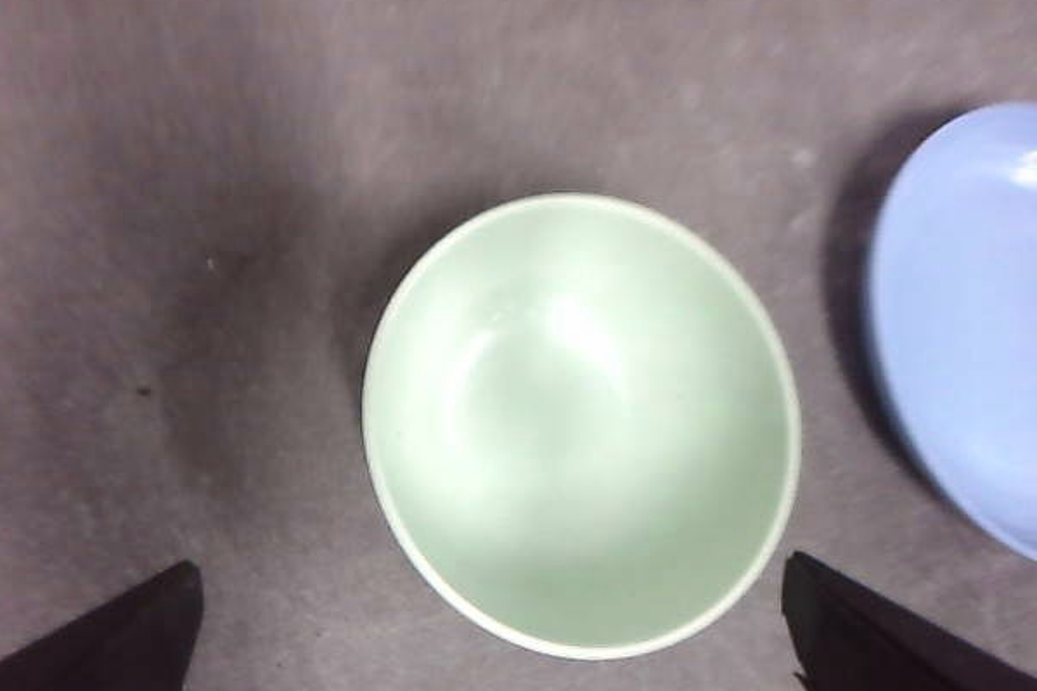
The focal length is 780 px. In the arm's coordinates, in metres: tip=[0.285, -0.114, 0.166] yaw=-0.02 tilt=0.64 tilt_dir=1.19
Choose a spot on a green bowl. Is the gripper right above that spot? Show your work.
Green bowl: at (580, 407)
Going straight down, the gripper lands at: (390, 580)
Error right in the image ≈ 0.068 m
Error up in the image ≈ 0.061 m
Image right, in the arm's axes = (cos(yaw), sin(yaw)) = (cos(-0.02), sin(-0.02)) = (1.000, -0.020)
Image up, in the arm's axes = (-sin(yaw), cos(yaw)) = (0.020, 1.000)
Move = error right * image right + error up * image up = 0.068 * (1.000, -0.020) + 0.061 * (0.020, 1.000) = (0.069, 0.060) m
New position = tip + move = (0.285, -0.114) + (0.069, 0.060) = (0.354, -0.054) m
Length of the move = sqrt(0.069^2 + 0.060^2) = 0.091 m
Lined up (within 0.02 m)? 0.091 >= 0.02, so no
